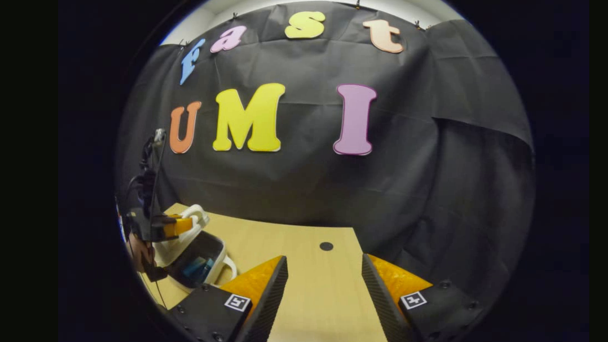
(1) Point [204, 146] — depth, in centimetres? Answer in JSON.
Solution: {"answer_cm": 81.8}
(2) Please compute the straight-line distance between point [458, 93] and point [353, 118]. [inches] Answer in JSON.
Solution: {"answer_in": 24.0}
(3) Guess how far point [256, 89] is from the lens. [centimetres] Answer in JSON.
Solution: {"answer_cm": 70.0}
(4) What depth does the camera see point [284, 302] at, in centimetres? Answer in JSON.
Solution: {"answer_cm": 35.8}
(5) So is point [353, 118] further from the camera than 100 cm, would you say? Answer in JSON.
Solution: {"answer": false}
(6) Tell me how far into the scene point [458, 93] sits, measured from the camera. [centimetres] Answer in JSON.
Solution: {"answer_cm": 51.9}
